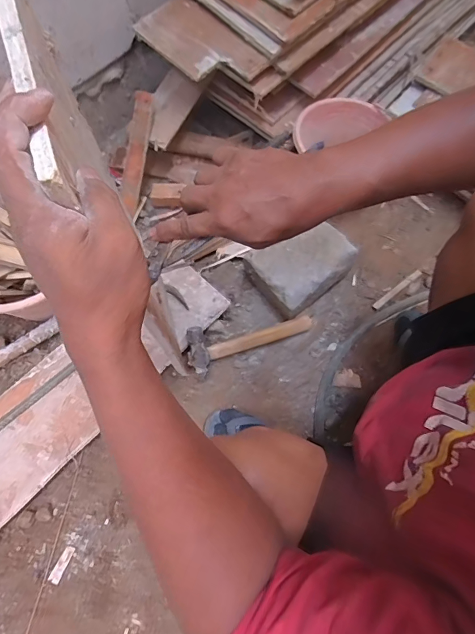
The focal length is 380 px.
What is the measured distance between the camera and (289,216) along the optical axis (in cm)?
30.9

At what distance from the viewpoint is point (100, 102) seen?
98.5cm

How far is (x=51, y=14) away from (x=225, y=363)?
789mm

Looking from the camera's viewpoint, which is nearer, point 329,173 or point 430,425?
point 329,173

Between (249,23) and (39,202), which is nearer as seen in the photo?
(39,202)

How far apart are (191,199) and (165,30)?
28.82 inches

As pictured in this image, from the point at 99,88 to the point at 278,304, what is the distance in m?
0.71

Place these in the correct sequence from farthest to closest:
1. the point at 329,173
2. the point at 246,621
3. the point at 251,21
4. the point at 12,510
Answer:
the point at 251,21 → the point at 12,510 → the point at 329,173 → the point at 246,621

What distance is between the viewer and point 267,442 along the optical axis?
0.38m

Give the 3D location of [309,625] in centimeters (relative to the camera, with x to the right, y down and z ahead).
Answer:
(3.9, 16.9, 21.0)

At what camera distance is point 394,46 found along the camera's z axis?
1.04 m

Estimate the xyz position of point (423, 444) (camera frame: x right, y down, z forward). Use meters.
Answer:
(0.173, 0.119, 0.357)

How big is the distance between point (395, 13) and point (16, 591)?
1507 mm

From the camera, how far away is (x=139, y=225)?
101.7cm

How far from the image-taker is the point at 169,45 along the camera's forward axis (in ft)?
2.71

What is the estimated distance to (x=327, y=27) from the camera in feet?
2.83

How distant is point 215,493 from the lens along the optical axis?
24.8 centimetres

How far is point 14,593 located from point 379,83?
4.748 ft

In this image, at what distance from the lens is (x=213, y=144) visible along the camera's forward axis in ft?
3.39

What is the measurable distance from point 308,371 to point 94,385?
2.284 ft

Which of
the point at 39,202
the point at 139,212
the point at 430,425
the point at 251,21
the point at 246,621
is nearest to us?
the point at 39,202

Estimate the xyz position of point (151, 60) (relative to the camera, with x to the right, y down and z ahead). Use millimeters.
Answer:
(-228, -681, 1013)

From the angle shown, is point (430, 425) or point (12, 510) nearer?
point (430, 425)
